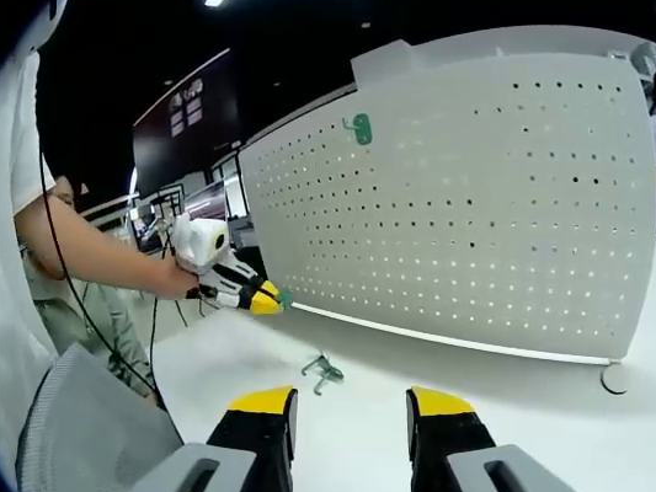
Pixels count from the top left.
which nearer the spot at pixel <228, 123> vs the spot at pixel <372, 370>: spot at pixel <372, 370>
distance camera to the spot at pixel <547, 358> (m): 0.227
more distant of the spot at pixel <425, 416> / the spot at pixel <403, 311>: spot at pixel <403, 311>
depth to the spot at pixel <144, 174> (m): 0.838
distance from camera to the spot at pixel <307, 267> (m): 0.504
